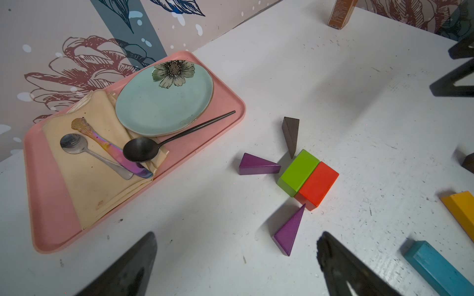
left or right from the fingertips to the pink tray at pixel (x=56, y=230):
Left
the green brick at pixel (x=295, y=176) along-axis offset from the jaw tips:
5 in
alignment offset from the gripper axis to the teal plate at pixel (x=165, y=97):
6 in left, then 0 in up
